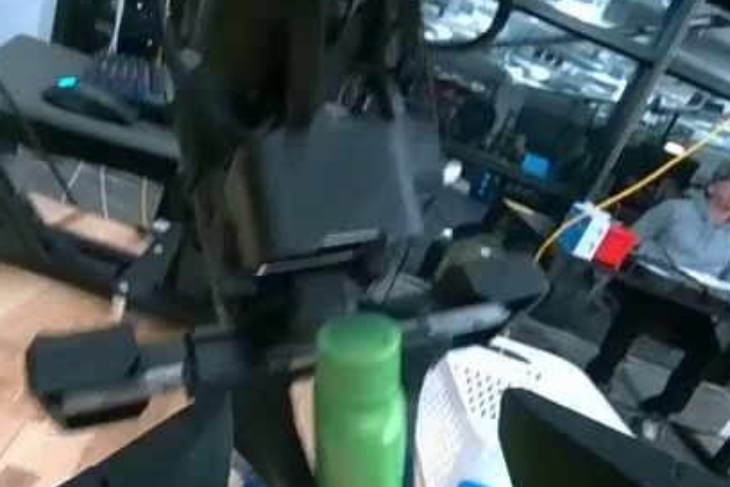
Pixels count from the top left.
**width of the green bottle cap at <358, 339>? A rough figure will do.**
2 cm

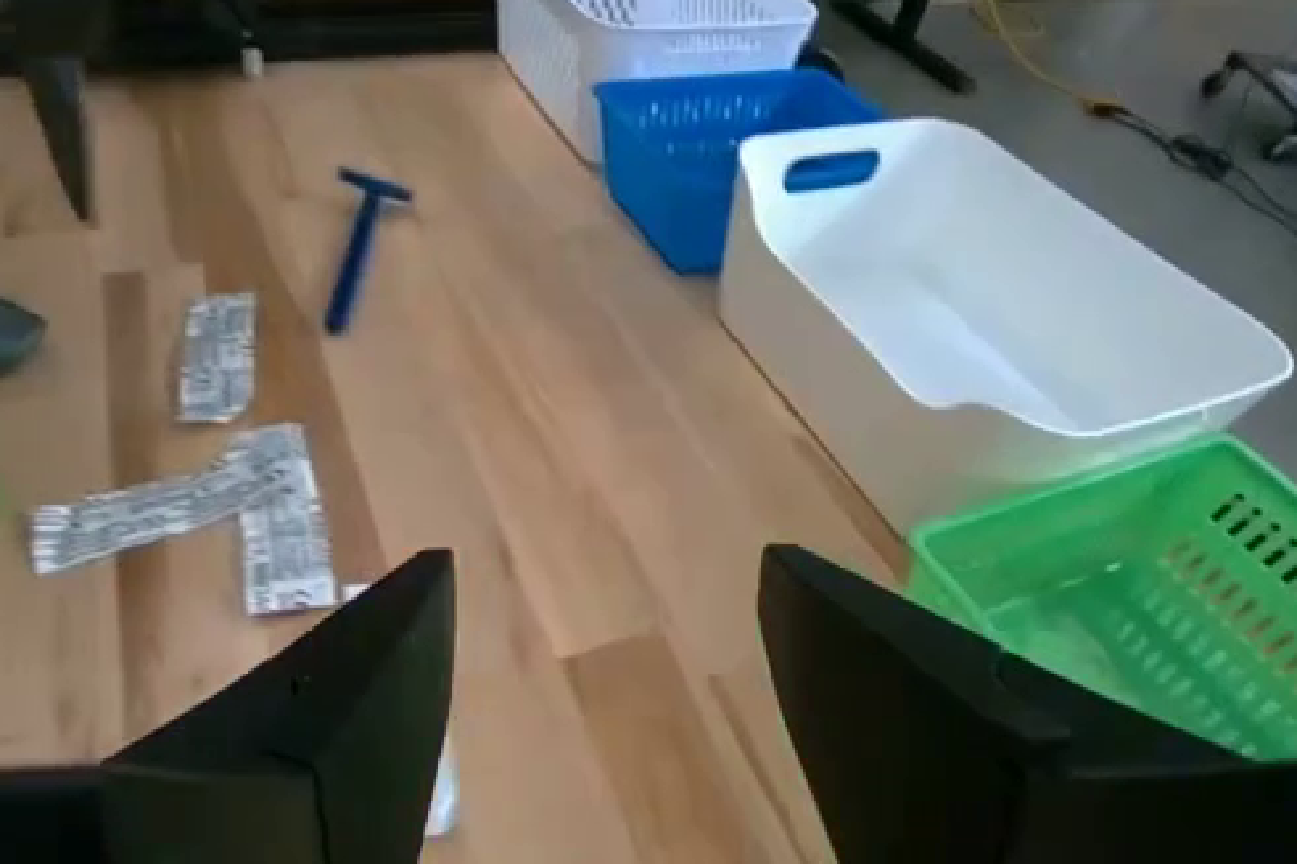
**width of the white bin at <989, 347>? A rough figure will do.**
18 cm

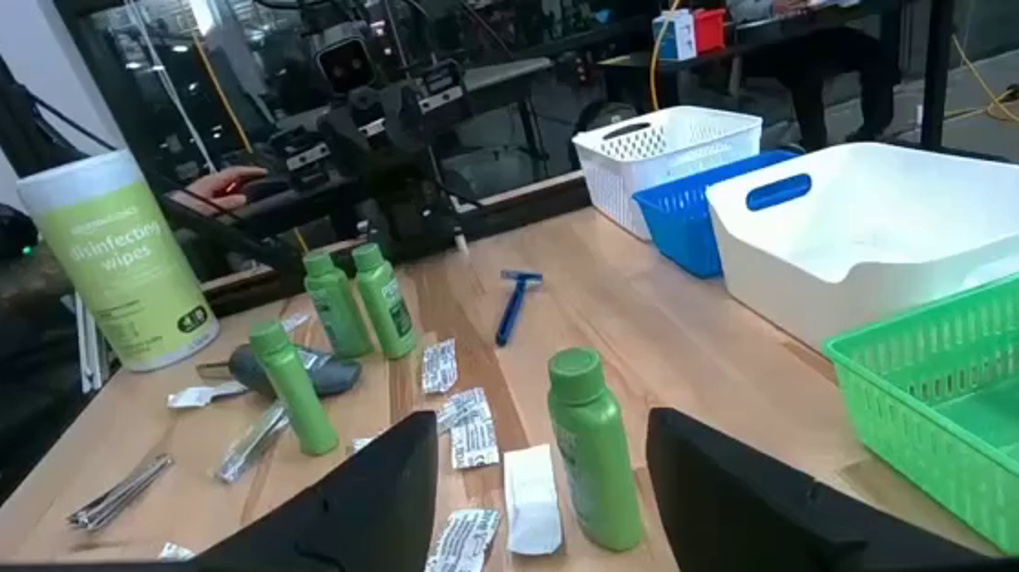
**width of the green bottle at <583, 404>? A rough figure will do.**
3 cm

